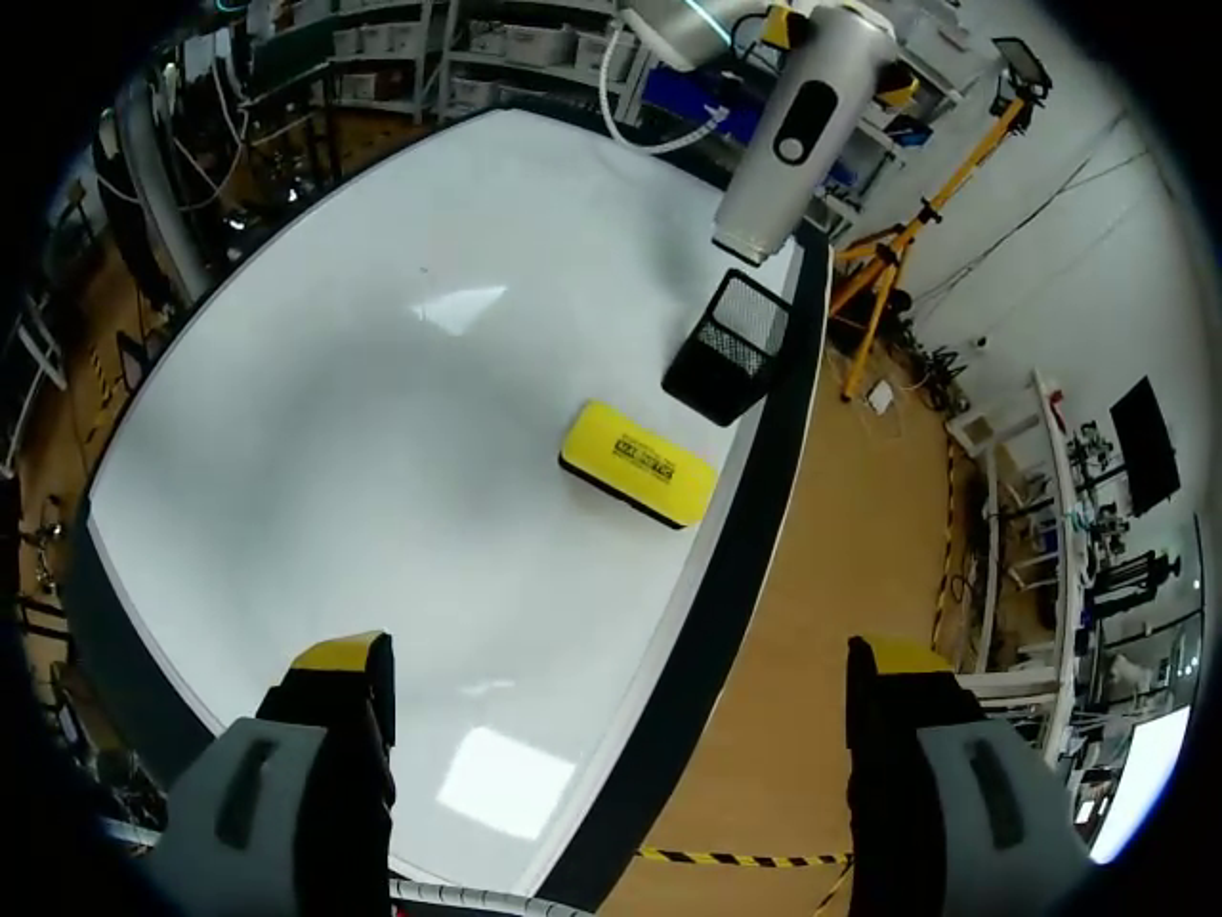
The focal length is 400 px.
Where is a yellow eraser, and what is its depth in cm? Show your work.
Pixel: (613, 453)
Edges: (571, 428), (707, 504)
Apparent size = √((707 - 571)² + (504 - 428)²) = 156 px
Real size ≈ 11.1 cm
Depth = focal length × real size / apparent size = 400 × 11.1 / 156 = 28.5 cm
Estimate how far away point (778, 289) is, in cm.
45.2
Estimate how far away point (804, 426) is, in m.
0.381
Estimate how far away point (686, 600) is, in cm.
28.1
